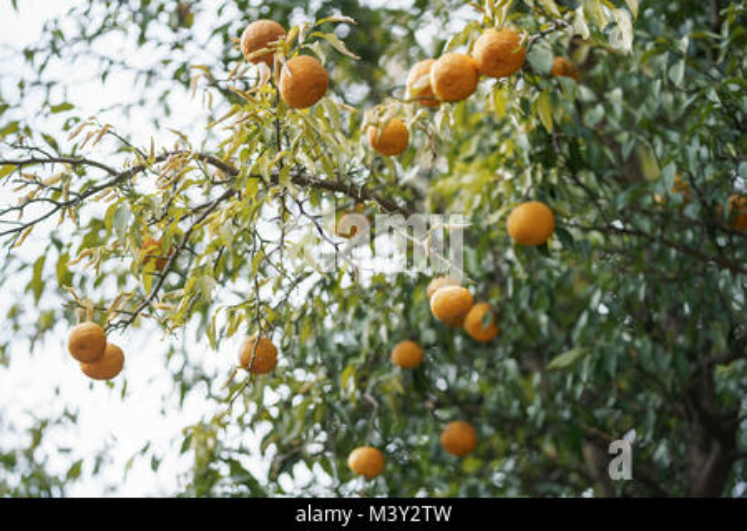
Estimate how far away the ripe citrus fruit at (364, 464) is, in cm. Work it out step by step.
Opposite edges: (347, 462), (385, 462)
True size ≈ 11.4 cm
Size in the image = 385 - 347 = 38 px
Focal length ≈ 760 px
Distance = focal length · true size / size in the image = 760 · 11.4 / 38 = 228.0 cm
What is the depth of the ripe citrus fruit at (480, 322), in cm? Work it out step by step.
Opposite edges: (482, 301), (482, 343)
True size ≈ 14.3 cm
Size in the image = 343 - 301 = 42 px
Distance = focal length · true size / size in the image = 760 · 14.3 / 42 = 258.8 cm
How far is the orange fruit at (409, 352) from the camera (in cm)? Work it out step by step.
Opposite edges: (391, 354), (423, 354)
True size ≈ 10.4 cm
Size in the image = 423 - 391 = 32 px
Distance = focal length · true size / size in the image = 760 · 10.4 / 32 = 247.0 cm
